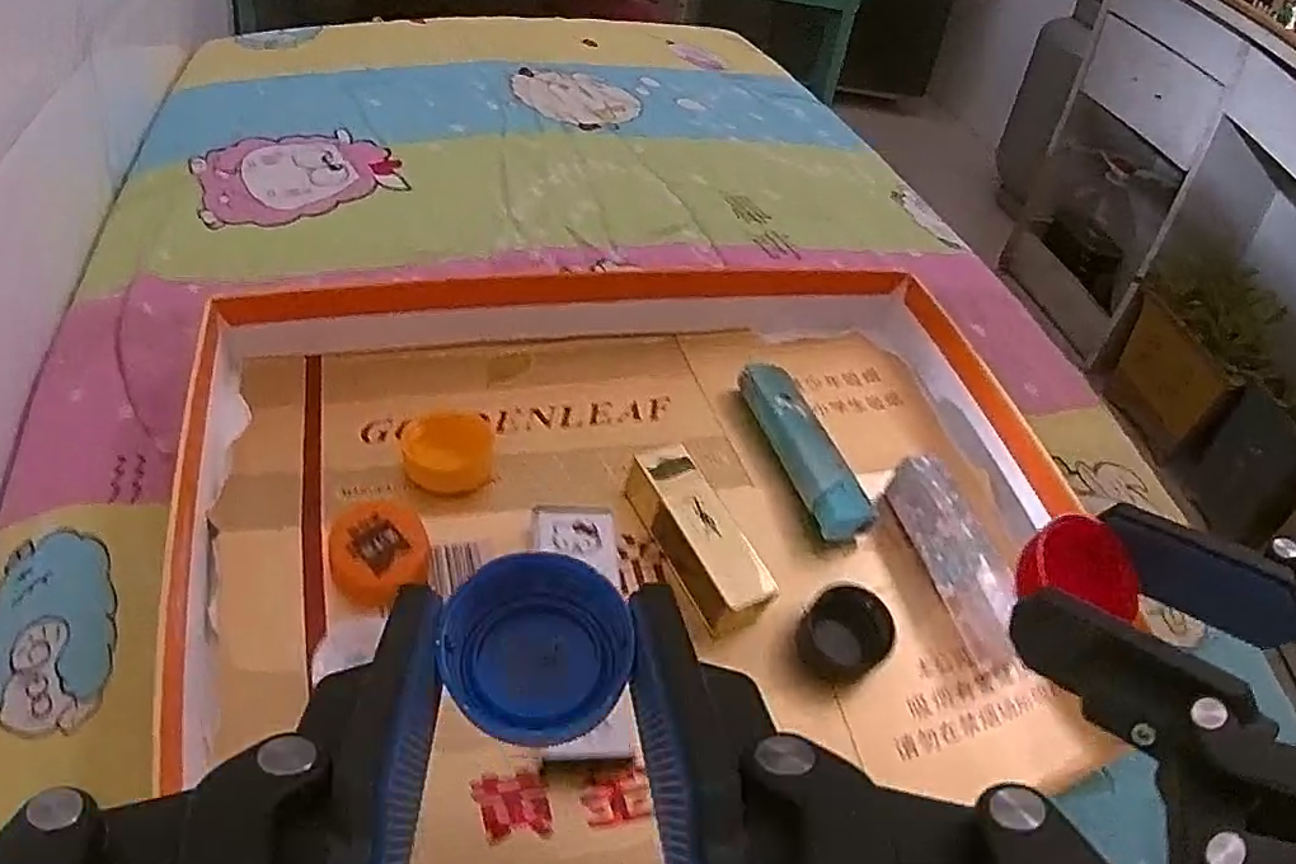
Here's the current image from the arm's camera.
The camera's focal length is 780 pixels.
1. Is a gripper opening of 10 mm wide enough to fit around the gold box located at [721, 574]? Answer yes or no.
no
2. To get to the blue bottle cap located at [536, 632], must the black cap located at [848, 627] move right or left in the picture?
left
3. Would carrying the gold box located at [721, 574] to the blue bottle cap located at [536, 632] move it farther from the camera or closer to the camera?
closer
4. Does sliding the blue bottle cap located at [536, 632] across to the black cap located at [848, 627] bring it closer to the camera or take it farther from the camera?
farther
